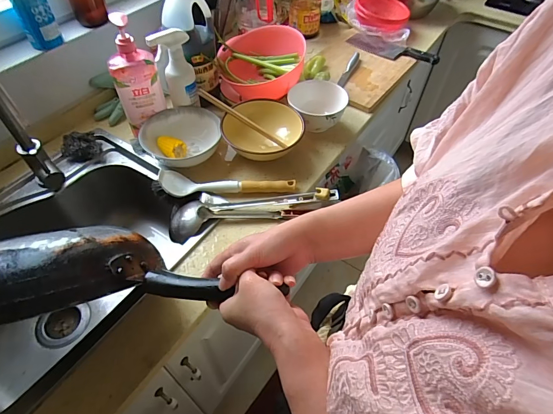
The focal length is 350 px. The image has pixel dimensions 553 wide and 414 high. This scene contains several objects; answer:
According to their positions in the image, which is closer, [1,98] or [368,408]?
[368,408]

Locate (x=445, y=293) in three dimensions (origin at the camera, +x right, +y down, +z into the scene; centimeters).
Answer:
(9.2, 4.7, 19.3)

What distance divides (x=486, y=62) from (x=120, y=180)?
0.732 metres

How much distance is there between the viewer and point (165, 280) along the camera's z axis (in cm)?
42.5

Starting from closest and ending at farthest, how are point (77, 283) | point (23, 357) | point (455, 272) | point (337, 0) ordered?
1. point (455, 272)
2. point (77, 283)
3. point (23, 357)
4. point (337, 0)

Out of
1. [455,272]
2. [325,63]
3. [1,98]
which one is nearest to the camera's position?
[455,272]

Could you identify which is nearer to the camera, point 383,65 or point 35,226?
point 35,226

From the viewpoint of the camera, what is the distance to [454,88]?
1676 millimetres

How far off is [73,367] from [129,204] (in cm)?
38.9

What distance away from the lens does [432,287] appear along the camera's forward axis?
0.673 feet

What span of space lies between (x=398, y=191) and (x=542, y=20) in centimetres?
21.3

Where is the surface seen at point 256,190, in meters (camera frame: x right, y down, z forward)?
(-0.042, -0.034, 0.730)

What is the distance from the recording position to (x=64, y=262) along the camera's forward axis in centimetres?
40.6

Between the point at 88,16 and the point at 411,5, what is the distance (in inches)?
38.25

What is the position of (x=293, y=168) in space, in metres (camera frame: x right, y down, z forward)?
(0.038, -0.085, 0.792)

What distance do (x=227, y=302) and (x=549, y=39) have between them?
34.2 cm

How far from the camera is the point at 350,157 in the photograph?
93.9 cm

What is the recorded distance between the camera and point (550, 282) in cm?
15.7

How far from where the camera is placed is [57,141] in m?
0.772

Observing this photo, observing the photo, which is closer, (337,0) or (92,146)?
(92,146)

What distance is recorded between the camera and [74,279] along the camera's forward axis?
402 mm

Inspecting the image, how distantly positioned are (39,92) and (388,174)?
0.837 metres

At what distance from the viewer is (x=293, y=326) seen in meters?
0.331
